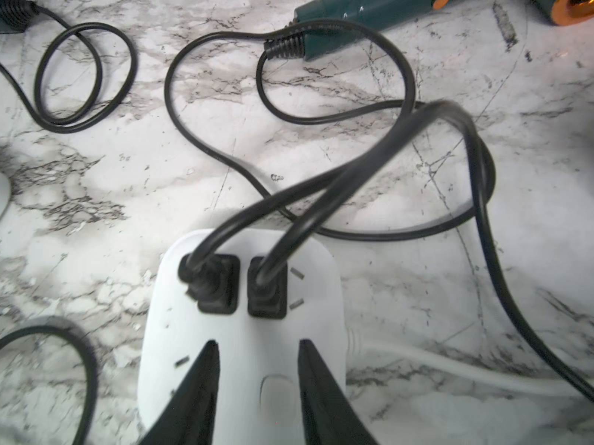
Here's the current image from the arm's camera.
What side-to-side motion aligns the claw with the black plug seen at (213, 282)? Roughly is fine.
left 2cm

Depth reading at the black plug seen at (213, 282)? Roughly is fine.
about 11cm

